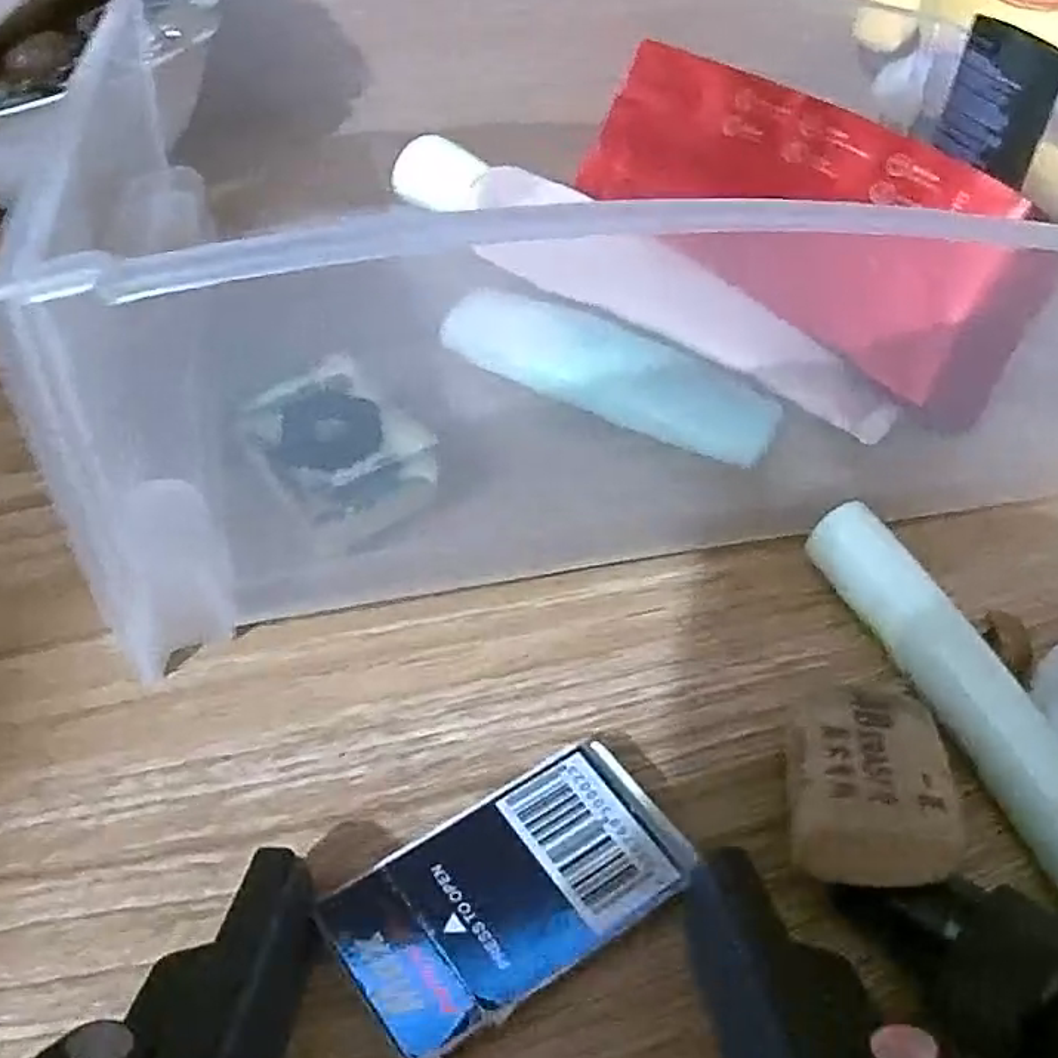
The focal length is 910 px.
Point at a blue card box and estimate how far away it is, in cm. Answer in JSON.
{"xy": [506, 924], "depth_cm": 12.0}
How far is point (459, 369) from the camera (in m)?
0.12
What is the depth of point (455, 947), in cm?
11.8
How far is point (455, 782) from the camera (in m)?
0.14
